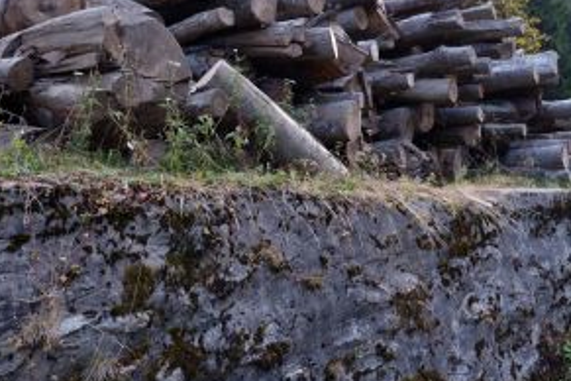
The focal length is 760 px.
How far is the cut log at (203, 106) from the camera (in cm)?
503.9
